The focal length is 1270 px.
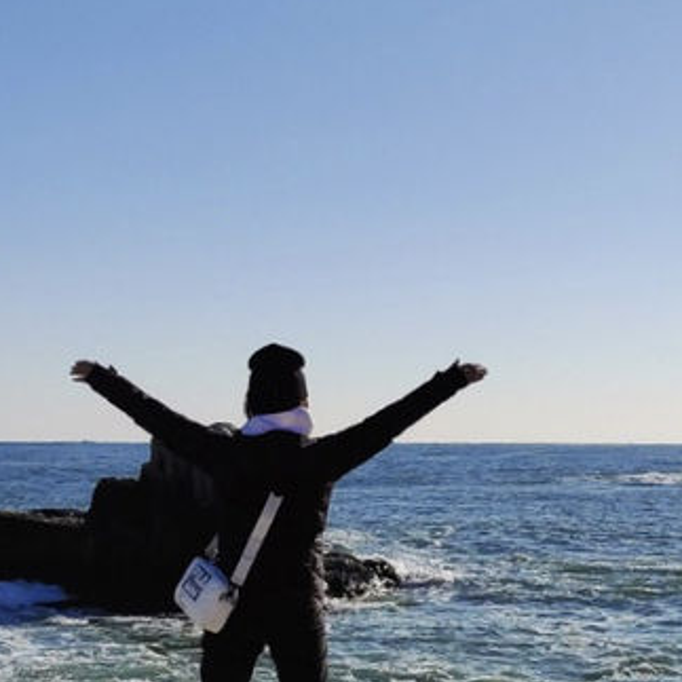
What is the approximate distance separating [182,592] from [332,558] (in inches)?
921

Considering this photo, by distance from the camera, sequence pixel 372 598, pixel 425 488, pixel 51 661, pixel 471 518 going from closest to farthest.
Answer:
pixel 51 661 < pixel 372 598 < pixel 471 518 < pixel 425 488

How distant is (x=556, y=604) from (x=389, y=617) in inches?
139

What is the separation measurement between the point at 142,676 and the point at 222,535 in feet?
42.5

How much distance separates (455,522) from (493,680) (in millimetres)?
30499

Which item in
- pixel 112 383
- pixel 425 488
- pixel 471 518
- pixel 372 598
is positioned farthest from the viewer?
pixel 425 488

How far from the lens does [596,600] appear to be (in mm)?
25228

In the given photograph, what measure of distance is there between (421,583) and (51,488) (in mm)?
47970

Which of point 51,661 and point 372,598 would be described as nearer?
point 51,661

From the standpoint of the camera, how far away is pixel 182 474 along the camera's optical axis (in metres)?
27.4

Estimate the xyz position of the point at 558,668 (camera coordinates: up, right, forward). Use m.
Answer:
(-4.62, 3.06, 17.98)

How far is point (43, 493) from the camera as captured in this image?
67645 millimetres

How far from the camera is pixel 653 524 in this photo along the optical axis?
150 feet

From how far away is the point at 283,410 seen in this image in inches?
225

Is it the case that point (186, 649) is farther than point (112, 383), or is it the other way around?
point (186, 649)

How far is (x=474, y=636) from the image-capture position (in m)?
21.0

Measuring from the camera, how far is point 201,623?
18.3 feet

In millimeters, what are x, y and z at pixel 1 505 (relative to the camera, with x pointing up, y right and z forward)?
(-7263, -14945, 55573)

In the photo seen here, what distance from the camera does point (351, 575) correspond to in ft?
91.0

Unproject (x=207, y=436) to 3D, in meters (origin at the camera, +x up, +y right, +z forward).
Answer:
(-0.43, -0.60, 5.69)

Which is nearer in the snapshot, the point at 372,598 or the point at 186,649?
the point at 186,649

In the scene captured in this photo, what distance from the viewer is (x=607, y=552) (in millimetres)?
35103

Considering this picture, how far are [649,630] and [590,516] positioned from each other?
93.2 ft
